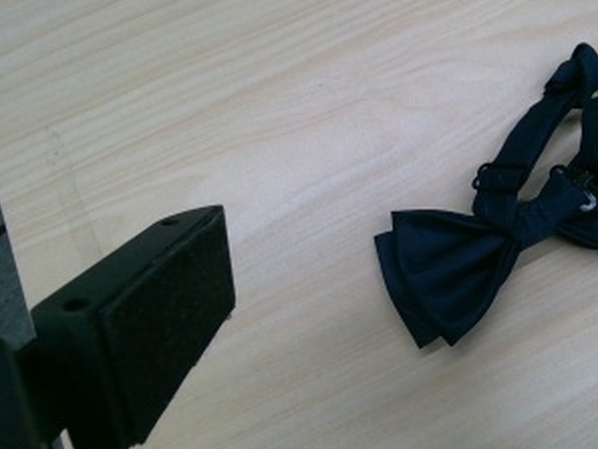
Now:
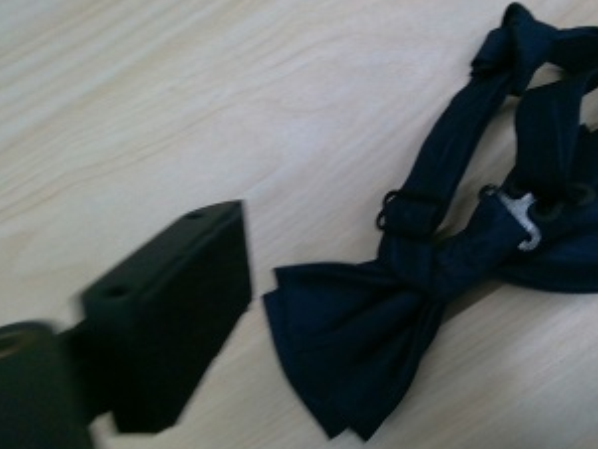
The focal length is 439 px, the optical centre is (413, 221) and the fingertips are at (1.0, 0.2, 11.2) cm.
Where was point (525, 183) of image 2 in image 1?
[586, 165]
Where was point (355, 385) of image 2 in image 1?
[446, 304]
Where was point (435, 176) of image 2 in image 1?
[521, 153]
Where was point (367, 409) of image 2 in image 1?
[454, 322]
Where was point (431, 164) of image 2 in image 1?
[517, 146]
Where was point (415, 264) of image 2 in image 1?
[504, 212]
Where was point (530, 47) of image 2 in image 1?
[592, 73]
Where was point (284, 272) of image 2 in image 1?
[399, 215]
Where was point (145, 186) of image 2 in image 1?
[293, 150]
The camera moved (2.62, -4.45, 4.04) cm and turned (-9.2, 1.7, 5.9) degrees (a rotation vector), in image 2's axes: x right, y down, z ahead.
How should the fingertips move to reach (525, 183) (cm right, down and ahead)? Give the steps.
Same point in image 1: (586, 165)
Lens distortion: small
With the camera's turn undone = (586, 165) rotated by (9.2, -1.7, -5.9) degrees = (567, 75)
Disparity in y = 75 - 183 = -108 px
Pixels from centre = 75 - 221 = -146 px
Depth = (focal length × move down - pixels from centre × move ahead) / disparity = (439 × (-4.45) - (-146) × 4.04) / (-108) = (-1953.55 - (-589.84)) / (-108) = -1363.71 / (-108) = 12.6 cm
Right of the camera = (x - centre x) × depth / focal length = (525 - 413) × 12.6 / 439 = 3.2 cm
Down from the camera = (y - centre y) × depth / focal length = (183 - 221) × 12.6 / 439 = -1.1 cm
From the fingertips = (right, down, depth) - fingertips = (3.2, -1.1, 12.6) - (1.0, 0.2, 11.2) = (2.2, -1.3, 1.4) cm
Between the fingers? no
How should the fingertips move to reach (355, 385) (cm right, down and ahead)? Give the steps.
Same point in image 1: (446, 304)
Lens distortion: small
With the camera's turn undone = (446, 304) rotated by (9.2, -1.7, -5.9) degrees = (437, 229)
Disparity in y = 229 - 385 = -156 px
Pixels from centre = 229 - 221 = 8 px
Depth = (focal length × move down - pixels from centre × move ahead) / disparity = (439 × (-4.45) - 8 × 4.04) / (-156) = (-1953.55 - 32.32) / (-156) = -1985.87 / (-156) = 12.7 cm
Right of the camera = (x - centre x) × depth / focal length = (355 - 413) × 12.7 / 439 = -1.7 cm
Down from the camera = (y - centre y) × depth / focal length = (385 - 221) × 12.7 / 439 = 4.7 cm
From the fingertips = (right, down, depth) - fingertips = (-1.7, 4.7, 12.7) - (1.0, 0.2, 11.2) = (-2.7, 4.5, 1.5) cm
Between the fingers? no
